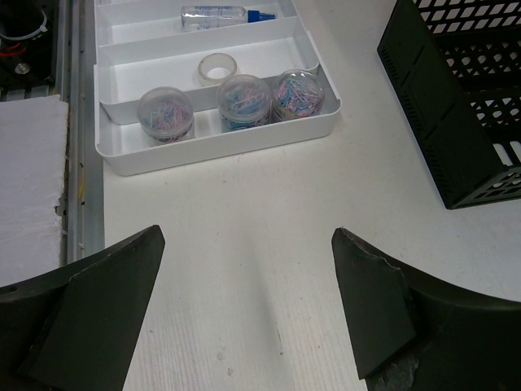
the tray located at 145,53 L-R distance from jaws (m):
left 0.15
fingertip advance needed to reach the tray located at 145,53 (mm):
335
